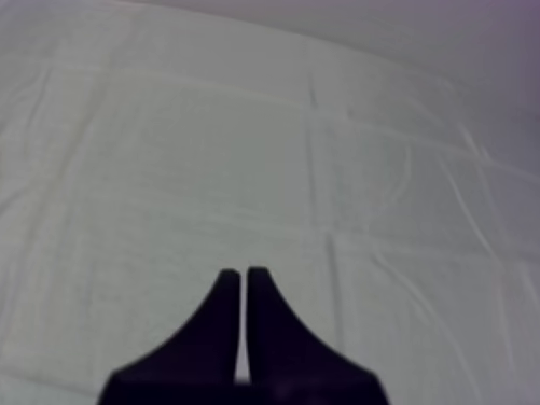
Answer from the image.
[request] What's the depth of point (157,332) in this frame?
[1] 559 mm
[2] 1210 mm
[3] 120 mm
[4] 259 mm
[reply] 4
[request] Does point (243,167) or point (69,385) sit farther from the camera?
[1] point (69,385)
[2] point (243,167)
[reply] 2
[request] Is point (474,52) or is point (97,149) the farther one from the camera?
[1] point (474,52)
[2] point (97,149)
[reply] 1
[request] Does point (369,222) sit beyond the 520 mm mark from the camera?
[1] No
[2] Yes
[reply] 1
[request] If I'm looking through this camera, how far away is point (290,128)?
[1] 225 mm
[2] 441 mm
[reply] 2
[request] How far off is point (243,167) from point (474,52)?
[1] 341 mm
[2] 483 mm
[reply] 2
